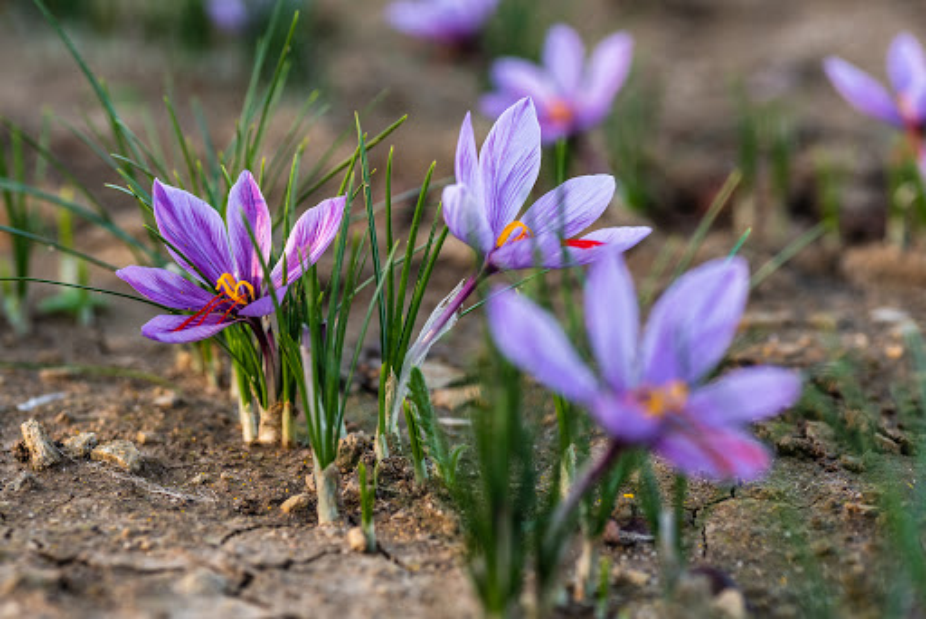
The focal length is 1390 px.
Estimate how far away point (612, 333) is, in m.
0.28
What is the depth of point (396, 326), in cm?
35.4
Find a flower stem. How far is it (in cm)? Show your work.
Location: (583, 487)
Opposite edges: (550, 534), (619, 442)
Apparent size = √((619 - 550)² + (534 - 442)²) = 115 px
Real size ≈ 2.4 cm
Depth = focal length × real size / apparent size = 1390 × 2.4 / 115 = 29.0 cm
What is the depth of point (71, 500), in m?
0.35
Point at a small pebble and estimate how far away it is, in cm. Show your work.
Location: (201, 583)
Opposite edges: (174, 585), (226, 583)
Apparent size = √((226 - 174)² + (585 - 583)²) = 52 px
Real size ≈ 1.2 cm
Depth = focal length × real size / apparent size = 1390 × 1.2 / 52 = 32.1 cm
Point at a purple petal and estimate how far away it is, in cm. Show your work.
Location: (561, 252)
Opposite edges: (491, 261), (651, 230)
Apparent size = √((651 - 491)² + (261 - 230)²) = 163 px
Real size ≈ 3.8 cm
Depth = focal length × real size / apparent size = 1390 × 3.8 / 163 = 32.4 cm
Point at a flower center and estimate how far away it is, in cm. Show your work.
Location: (221, 301)
Opposite edges: (172, 330), (248, 283)
Apparent size = √((248 - 172)² + (330 - 283)²) = 89 px
Real size ≈ 2.2 cm
Depth = focal length × real size / apparent size = 1390 × 2.2 / 89 = 34.4 cm
